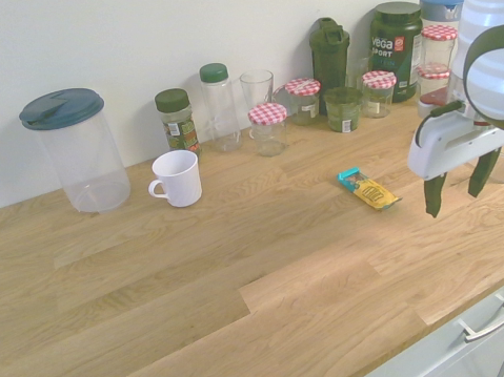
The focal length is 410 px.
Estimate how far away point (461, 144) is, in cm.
53.7
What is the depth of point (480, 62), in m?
0.374
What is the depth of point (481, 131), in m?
0.549
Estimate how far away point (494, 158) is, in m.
0.611
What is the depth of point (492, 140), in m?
0.569
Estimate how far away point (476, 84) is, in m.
0.383
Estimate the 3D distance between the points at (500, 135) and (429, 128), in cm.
13.6
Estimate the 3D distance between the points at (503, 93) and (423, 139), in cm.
15.5
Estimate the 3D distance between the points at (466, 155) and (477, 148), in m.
0.019
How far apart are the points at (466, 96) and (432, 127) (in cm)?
5.4
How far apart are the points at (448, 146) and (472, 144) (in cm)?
4.6
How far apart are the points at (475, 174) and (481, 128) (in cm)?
11.8
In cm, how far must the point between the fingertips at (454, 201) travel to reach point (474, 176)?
4.9
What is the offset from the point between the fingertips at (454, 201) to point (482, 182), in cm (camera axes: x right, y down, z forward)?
4.0, -3.0, -1.0
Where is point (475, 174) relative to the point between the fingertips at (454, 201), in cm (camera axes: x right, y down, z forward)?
3.1, -4.1, -0.3
